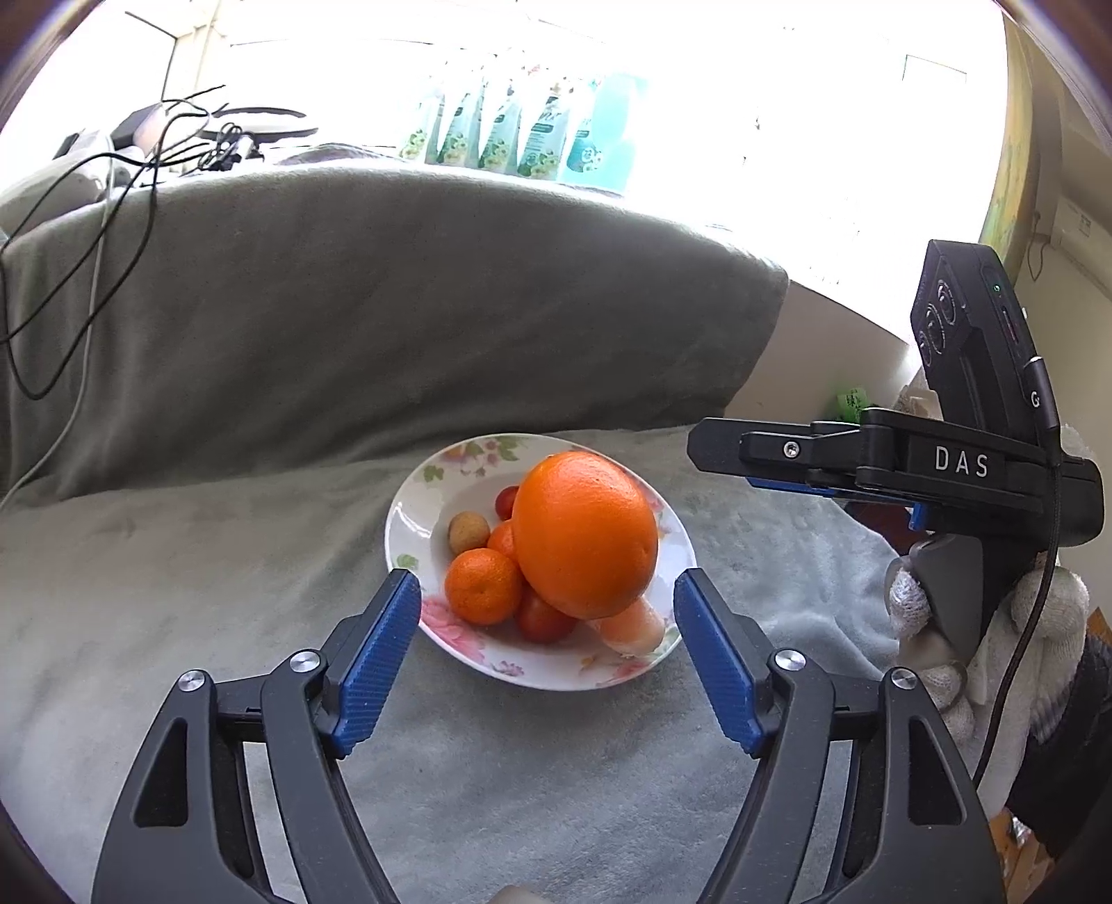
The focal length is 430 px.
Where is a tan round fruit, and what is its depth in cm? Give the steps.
Location: (468, 531)
Endpoints: (447, 538), (487, 524)
Size in the image = sqrt((487 - 447)^2 + (538 - 524)^2) = 42 px
True size: about 2.4 cm
Depth = focal length * true size / size in the image = 430 * 2.4 / 42 = 24.6 cm
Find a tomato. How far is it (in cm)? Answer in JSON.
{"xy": [542, 618], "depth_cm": 19.8}
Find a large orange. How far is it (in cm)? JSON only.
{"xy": [584, 534], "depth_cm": 16.6}
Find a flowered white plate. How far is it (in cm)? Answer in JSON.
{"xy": [411, 519], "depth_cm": 22.5}
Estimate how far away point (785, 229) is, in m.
1.306
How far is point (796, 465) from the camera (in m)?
0.117
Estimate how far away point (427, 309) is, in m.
0.264
